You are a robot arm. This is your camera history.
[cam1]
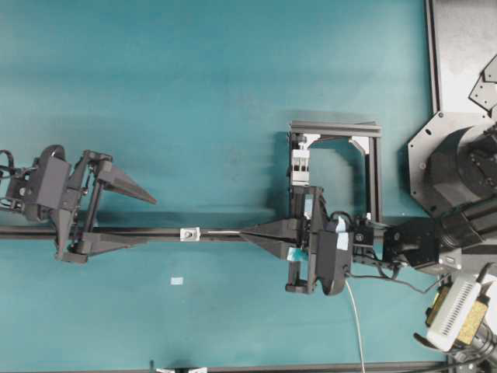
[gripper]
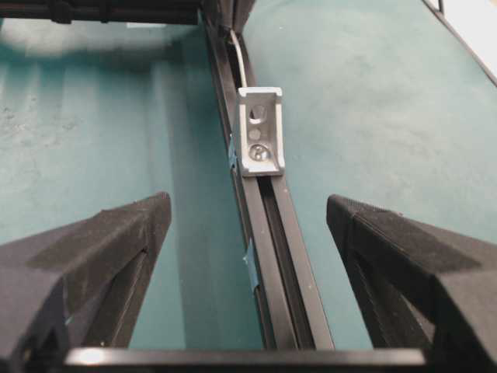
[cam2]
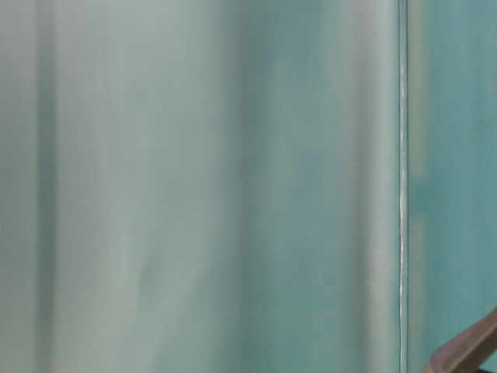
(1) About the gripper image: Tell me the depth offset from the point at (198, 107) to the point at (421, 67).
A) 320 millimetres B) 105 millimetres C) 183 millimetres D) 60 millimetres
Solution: D) 60 millimetres
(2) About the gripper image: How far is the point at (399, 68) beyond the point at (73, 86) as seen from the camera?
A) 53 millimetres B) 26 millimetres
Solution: A) 53 millimetres
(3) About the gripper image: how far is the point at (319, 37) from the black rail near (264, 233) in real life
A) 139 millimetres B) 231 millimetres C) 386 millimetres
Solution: B) 231 millimetres
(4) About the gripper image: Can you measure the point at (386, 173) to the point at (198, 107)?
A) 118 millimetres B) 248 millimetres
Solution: A) 118 millimetres
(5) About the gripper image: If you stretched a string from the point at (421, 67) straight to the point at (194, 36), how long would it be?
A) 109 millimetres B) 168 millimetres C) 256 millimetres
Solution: B) 168 millimetres
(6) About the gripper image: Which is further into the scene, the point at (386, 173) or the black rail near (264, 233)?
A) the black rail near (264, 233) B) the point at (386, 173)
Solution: B) the point at (386, 173)
